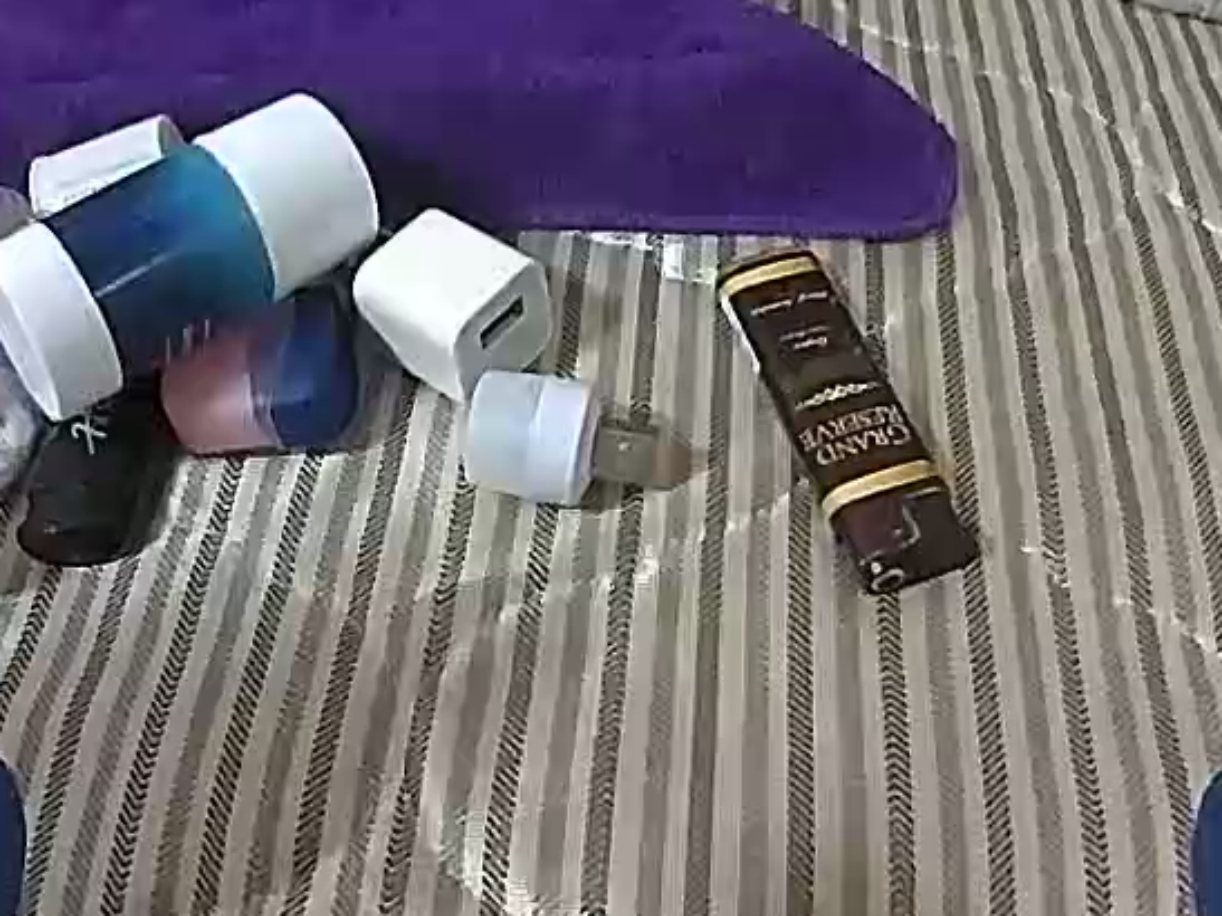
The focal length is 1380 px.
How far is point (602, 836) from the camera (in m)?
0.213
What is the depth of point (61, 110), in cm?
29.1
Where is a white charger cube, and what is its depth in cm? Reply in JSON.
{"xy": [463, 307], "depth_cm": 26.1}
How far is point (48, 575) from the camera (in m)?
0.254
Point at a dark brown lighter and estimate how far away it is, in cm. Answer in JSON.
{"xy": [885, 499], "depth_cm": 24.5}
